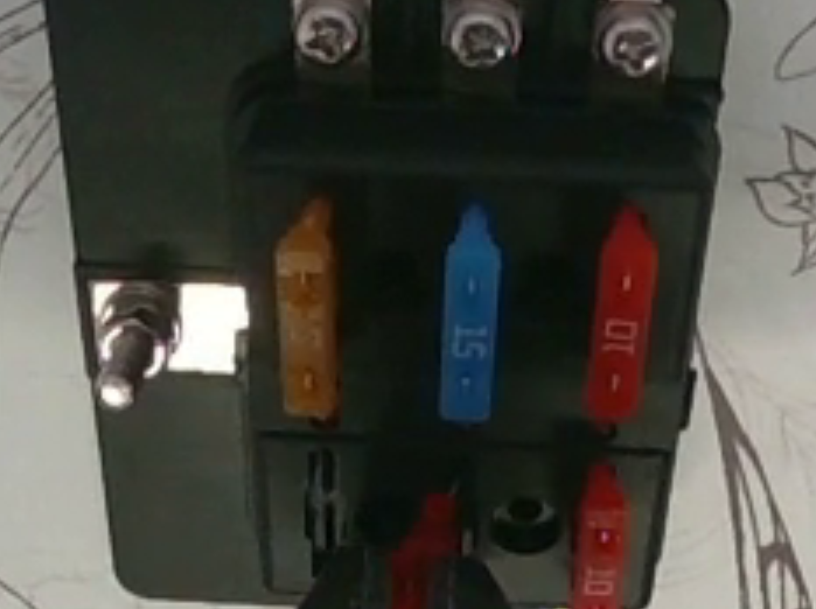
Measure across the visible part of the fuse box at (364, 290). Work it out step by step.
Real size: about 7.0 cm
Edge pixels: (78, 280), (694, 302)
Size in the image = sqrt((694 - 78)^2 + (302 - 280)^2) = 616 px
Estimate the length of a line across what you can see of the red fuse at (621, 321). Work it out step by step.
Real size: about 2.1 cm
Edge pixels: (608, 422), (636, 211)
Size in the image = sqrt((636 - 608)^2 + (422 - 211)^2) = 213 px
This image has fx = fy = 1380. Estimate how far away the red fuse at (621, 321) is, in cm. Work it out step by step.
Depth = focal length * real size / size in the image = 1380 * 2.1 / 213 = 13.6 cm
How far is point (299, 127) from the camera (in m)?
0.13
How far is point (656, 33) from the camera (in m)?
0.14
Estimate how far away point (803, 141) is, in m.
0.15
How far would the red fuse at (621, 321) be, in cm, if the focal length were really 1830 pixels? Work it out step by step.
Depth = focal length * real size / size in the image = 1830 * 2.1 / 213 = 18.0 cm
